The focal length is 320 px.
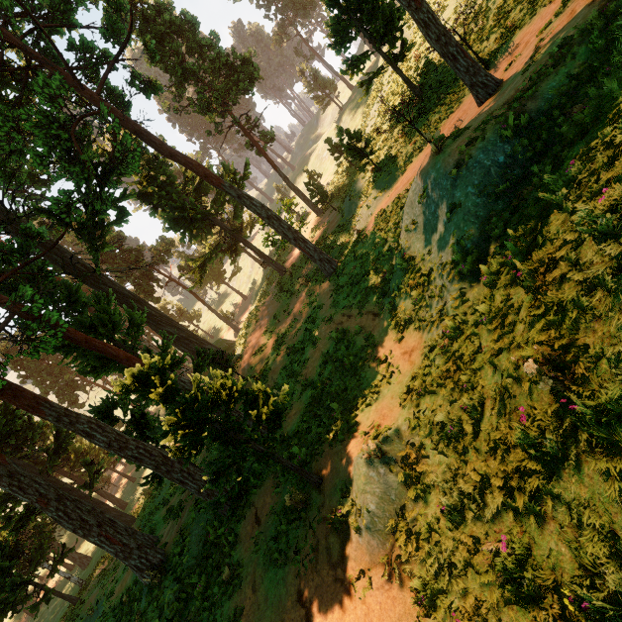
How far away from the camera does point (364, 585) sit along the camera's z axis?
21.5 ft

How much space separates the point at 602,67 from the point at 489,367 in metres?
6.71

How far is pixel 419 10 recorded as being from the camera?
1051cm

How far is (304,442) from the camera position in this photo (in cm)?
1127

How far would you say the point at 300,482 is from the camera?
1004 cm

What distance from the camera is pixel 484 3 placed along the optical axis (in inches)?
648

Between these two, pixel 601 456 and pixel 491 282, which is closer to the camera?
pixel 601 456

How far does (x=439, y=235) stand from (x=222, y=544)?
12.7 meters

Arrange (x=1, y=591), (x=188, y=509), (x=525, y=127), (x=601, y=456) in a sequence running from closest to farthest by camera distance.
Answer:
(x=601, y=456) → (x=525, y=127) → (x=188, y=509) → (x=1, y=591)

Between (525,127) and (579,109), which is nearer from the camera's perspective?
(579,109)

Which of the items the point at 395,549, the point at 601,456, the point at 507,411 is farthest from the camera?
the point at 395,549

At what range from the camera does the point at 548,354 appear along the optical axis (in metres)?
3.90

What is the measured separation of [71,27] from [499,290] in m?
26.9

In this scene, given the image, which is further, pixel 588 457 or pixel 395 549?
pixel 395 549

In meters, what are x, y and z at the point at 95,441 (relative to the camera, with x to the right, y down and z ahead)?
(-7.18, 4.35, 10.51)

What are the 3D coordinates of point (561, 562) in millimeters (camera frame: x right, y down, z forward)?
(3102, 3113, 3924)

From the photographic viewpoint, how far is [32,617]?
32.7m

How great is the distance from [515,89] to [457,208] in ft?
12.3

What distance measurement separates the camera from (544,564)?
13.8ft

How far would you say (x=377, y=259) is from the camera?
48.3 ft

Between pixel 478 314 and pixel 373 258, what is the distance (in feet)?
28.5

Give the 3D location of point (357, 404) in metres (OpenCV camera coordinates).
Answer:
(1.46, 2.96, 10.01)

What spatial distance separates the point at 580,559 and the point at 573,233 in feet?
12.7
